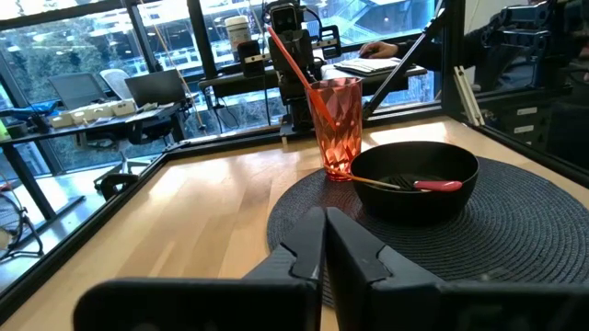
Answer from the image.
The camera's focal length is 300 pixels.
pixel (x=531, y=254)-pixel (x=73, y=254) closer to camera: pixel (x=531, y=254)
depth reading for pixel (x=224, y=214): 489 mm
range to pixel (x=173, y=150): 839 mm
pixel (x=17, y=31) camera depth: 3127 mm
farther one between pixel (x=32, y=291) and pixel (x=299, y=57): pixel (x=299, y=57)
